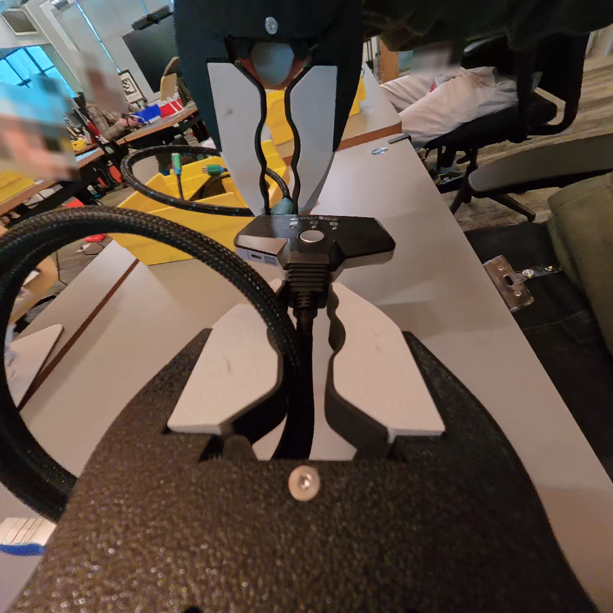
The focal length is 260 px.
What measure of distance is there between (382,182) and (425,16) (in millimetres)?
276

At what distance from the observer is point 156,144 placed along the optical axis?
3.040 metres

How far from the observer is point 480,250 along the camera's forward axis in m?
0.331

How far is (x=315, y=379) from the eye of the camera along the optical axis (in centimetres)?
24.6

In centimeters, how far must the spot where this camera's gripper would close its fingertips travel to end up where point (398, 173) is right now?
43.3

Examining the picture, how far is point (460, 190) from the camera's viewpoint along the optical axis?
4.325ft

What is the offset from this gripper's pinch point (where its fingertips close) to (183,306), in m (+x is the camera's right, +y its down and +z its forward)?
(-0.186, 0.010, 0.246)

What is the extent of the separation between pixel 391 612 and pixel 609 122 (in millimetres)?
2790

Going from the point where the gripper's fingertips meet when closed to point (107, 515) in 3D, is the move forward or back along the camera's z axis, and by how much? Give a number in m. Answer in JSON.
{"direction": "back", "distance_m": 0.095}

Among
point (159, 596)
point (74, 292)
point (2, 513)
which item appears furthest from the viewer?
point (74, 292)

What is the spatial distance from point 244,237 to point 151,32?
7007mm

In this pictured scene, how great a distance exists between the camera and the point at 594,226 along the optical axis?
22.7cm

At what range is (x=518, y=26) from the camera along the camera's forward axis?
218 millimetres

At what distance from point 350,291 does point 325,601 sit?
0.094 metres

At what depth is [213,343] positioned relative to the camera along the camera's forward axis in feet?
0.286

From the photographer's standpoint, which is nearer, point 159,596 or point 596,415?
point 159,596

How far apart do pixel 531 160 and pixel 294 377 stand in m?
0.519

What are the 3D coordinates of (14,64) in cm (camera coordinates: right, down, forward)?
(-539.7, -448.7, 475.9)

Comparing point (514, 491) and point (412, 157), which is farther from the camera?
point (412, 157)

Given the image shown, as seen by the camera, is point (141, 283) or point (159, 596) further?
point (141, 283)

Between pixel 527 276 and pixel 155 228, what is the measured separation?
0.347 metres

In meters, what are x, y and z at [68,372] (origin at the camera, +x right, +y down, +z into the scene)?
(-0.335, 0.093, 0.361)

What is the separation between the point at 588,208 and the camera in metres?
0.238

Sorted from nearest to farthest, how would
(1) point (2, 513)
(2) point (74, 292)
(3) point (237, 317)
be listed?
(3) point (237, 317) → (1) point (2, 513) → (2) point (74, 292)

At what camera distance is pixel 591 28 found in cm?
22.1

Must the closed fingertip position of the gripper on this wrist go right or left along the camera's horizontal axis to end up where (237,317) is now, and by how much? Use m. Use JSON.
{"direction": "left", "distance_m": 0.026}

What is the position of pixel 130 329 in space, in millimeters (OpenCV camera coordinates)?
(-267, 35, 389)
